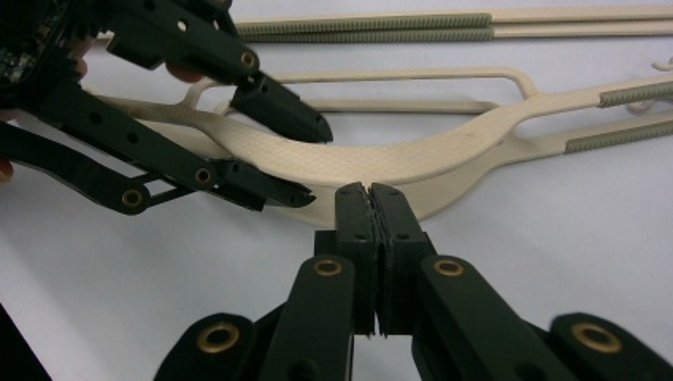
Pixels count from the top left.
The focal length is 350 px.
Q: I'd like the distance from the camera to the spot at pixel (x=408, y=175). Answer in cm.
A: It's 10.3 centimeters away.
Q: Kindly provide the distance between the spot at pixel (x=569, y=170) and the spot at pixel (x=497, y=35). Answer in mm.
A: I'd say 86 millimeters.
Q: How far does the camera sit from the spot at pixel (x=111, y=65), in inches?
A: Close to 7.8 inches.
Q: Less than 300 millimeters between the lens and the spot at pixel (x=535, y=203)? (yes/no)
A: yes
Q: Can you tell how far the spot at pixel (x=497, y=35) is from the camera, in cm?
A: I'd say 19.3 centimeters.
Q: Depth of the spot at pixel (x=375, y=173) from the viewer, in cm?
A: Around 10.4 centimeters.
